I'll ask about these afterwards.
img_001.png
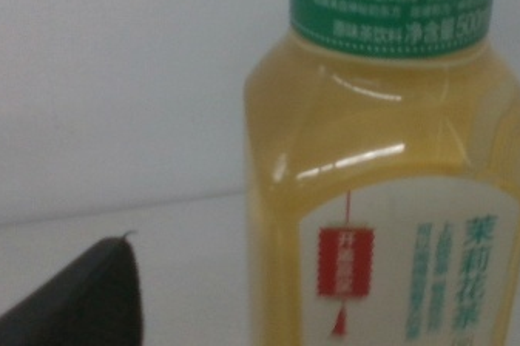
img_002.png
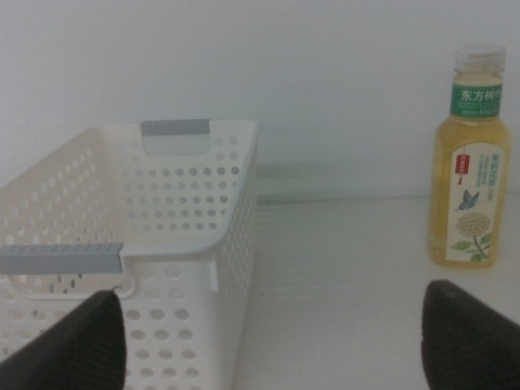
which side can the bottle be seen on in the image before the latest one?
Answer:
Right.
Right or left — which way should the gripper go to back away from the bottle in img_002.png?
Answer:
Left.
